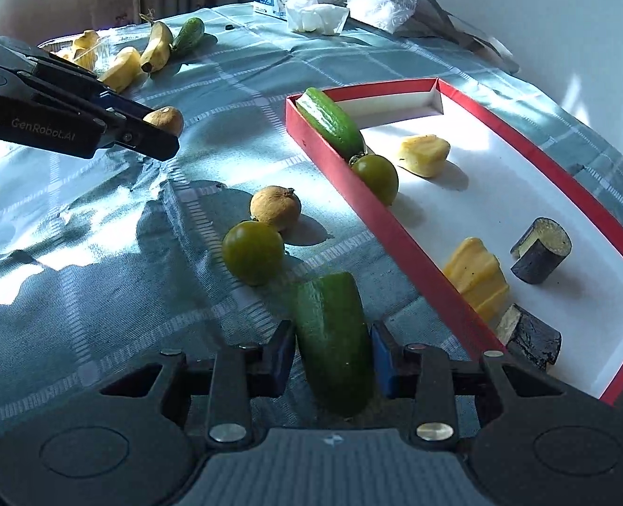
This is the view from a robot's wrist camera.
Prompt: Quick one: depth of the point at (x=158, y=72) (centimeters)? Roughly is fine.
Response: 36 centimeters

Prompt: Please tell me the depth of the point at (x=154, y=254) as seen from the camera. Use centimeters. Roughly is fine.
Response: 20 centimeters

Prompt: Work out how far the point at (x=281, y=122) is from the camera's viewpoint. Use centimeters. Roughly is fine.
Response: 31 centimeters

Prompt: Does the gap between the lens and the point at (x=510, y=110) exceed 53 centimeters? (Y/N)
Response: N

